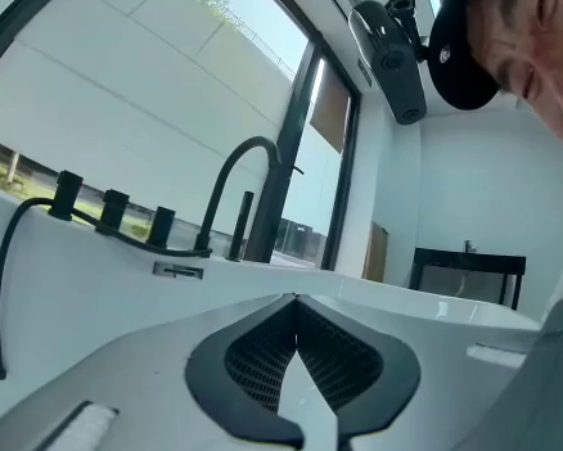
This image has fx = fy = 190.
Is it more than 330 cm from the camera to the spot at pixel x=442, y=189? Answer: no
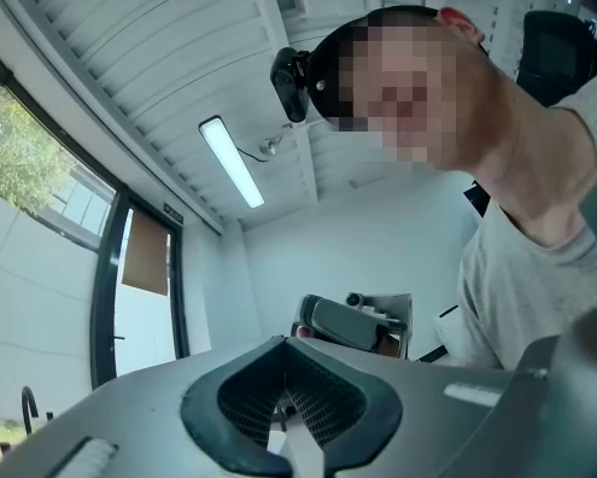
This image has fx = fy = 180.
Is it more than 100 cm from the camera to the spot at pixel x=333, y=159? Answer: yes
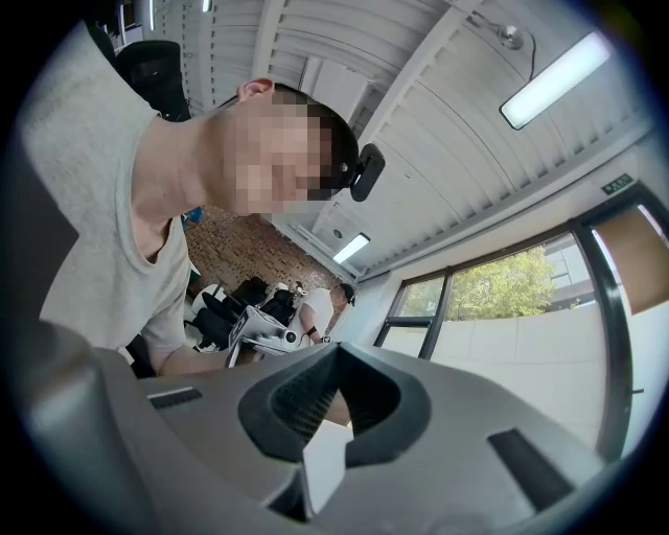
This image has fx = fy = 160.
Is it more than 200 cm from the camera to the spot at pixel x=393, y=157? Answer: no
